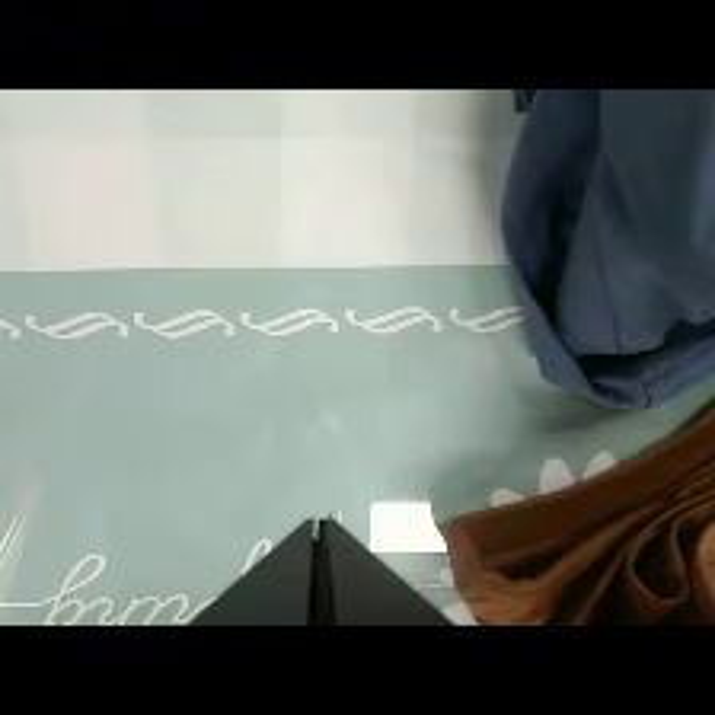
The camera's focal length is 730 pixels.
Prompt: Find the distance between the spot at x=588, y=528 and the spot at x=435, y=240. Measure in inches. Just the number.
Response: 5.2

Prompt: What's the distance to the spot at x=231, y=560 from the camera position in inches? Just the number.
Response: 12.3

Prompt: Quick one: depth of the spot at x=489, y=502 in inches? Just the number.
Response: 12.2

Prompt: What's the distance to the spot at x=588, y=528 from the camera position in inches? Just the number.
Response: 11.5

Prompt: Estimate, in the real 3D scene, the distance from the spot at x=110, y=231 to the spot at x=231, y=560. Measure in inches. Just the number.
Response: 5.8

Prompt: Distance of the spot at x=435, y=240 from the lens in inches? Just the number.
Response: 10.1

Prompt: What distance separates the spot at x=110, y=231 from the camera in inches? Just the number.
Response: 9.7

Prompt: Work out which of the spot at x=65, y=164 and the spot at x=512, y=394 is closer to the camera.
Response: spot at x=65, y=164

